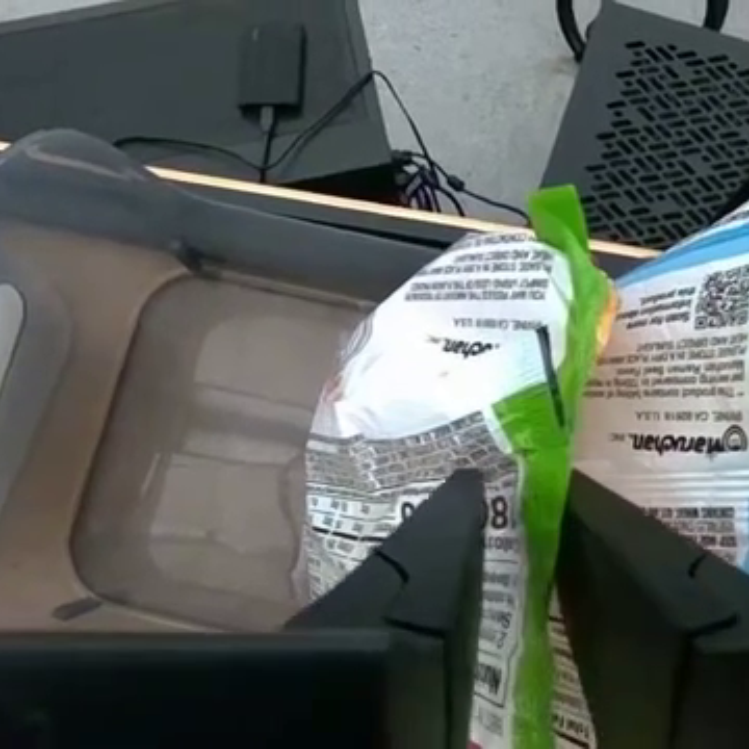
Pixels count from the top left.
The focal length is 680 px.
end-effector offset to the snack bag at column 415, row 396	2 cm to the left, 1 cm up, 2 cm forward
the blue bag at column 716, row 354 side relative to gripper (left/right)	right
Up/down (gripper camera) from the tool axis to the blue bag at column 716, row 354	up
